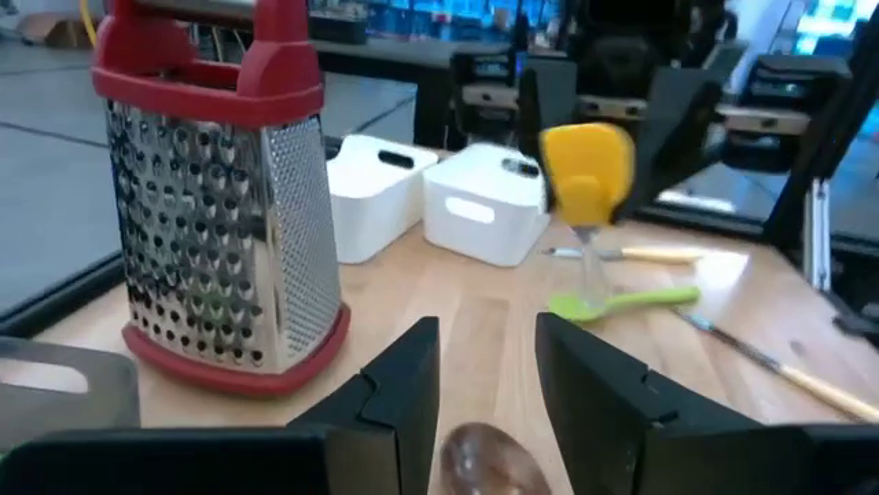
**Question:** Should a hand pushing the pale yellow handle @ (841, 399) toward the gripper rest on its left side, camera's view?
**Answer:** no

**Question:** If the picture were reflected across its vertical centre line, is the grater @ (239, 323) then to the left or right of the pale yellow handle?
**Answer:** right

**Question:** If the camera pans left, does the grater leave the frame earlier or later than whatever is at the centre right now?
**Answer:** later

